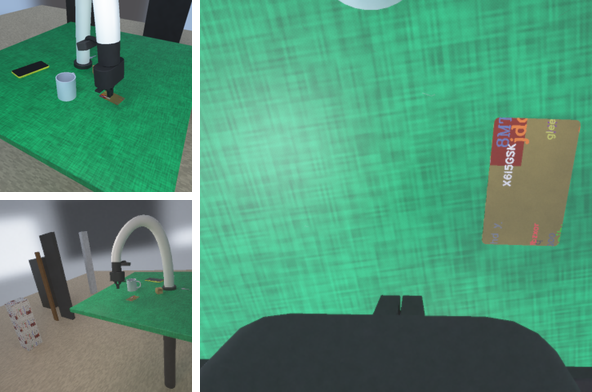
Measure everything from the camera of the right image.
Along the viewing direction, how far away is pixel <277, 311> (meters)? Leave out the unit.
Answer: 0.243
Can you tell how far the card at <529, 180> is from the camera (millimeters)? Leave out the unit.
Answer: 203
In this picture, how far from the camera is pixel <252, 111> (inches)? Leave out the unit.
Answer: 7.9
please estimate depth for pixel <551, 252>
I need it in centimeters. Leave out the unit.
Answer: 21.8
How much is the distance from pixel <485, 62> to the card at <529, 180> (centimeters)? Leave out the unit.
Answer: 7.9
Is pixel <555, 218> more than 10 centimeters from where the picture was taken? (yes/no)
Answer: Yes
